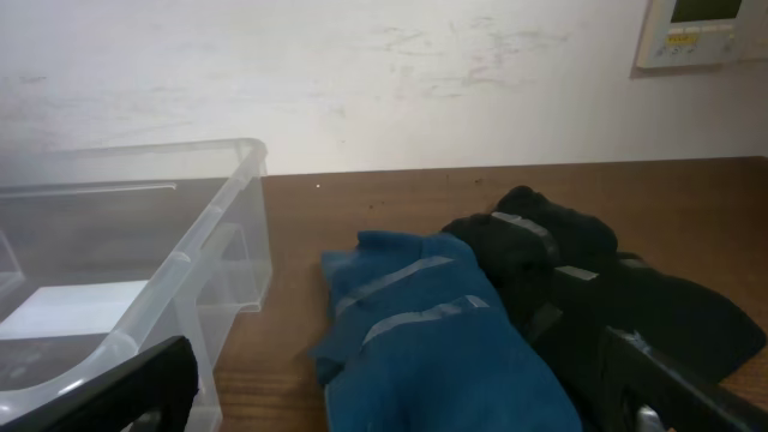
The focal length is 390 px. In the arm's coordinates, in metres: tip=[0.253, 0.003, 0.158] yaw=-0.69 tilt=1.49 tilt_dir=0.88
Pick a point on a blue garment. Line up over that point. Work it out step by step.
Blue garment: pixel (430, 367)
Going straight down, the gripper lands: below the picture
Error right in the picture ≈ 0.020 m
Error up in the picture ≈ 0.070 m
Picture right, in the arm's axes = (cos(yaw), sin(yaw)) = (cos(-0.69), sin(-0.69)) = (0.771, -0.637)
Picture up, in the arm's axes = (-sin(yaw), cos(yaw)) = (0.637, 0.771)
Move = error right × picture right + error up × picture up = 0.020 × (0.771, -0.637) + 0.070 × (0.637, 0.771) = (0.060, 0.041) m
Target = tip + move = (0.253, 0.003) + (0.060, 0.041) = (0.313, 0.044) m
Distance to move = √(0.060² + 0.041²) = 0.073 m
Lined up to begin with (within 0.02 m)? 0.073 ≥ 0.02, so no
